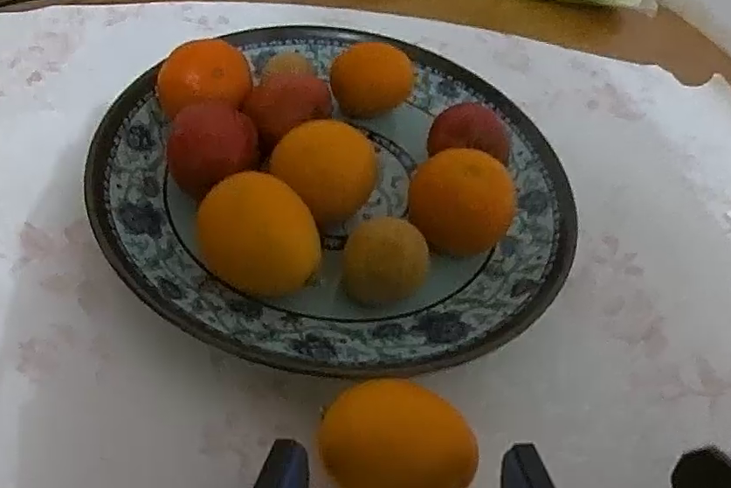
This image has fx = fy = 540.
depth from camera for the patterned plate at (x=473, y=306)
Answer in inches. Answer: 6.6in
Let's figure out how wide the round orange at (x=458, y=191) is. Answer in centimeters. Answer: 3.4cm
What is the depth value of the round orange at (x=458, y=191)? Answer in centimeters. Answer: 16.4cm
